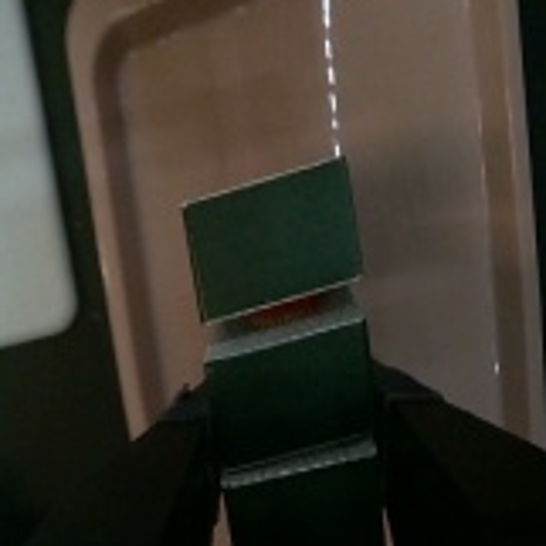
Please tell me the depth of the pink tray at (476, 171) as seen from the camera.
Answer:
approx. 20.1 cm
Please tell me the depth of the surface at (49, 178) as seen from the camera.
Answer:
approx. 19.1 cm
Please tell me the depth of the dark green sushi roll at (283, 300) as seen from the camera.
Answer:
approx. 11.1 cm
